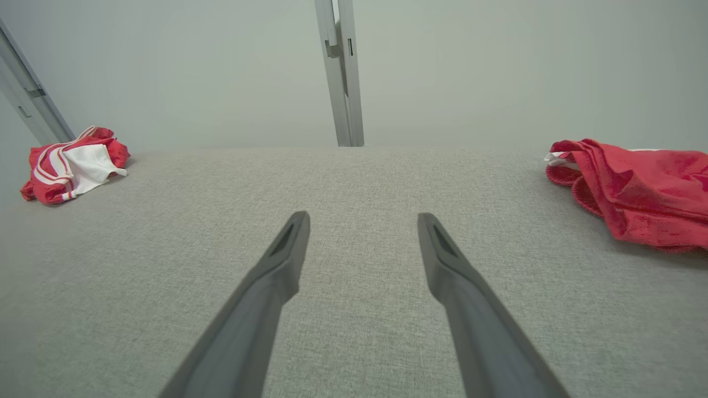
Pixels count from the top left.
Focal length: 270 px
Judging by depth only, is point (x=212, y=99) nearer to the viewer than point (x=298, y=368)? No.
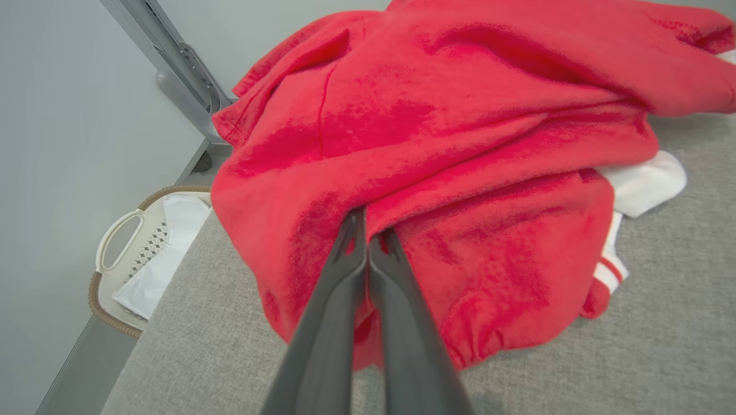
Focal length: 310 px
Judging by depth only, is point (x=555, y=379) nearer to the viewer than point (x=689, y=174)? Yes.
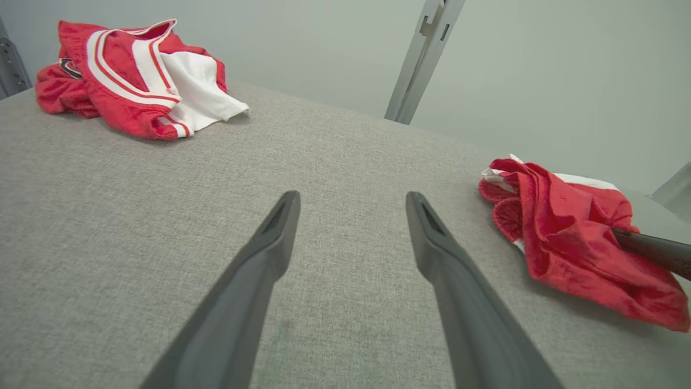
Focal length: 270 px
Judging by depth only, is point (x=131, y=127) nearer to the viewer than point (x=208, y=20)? Yes.
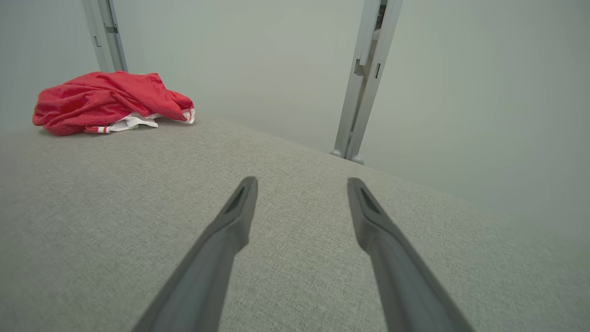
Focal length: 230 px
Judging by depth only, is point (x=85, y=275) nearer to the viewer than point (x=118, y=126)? Yes.
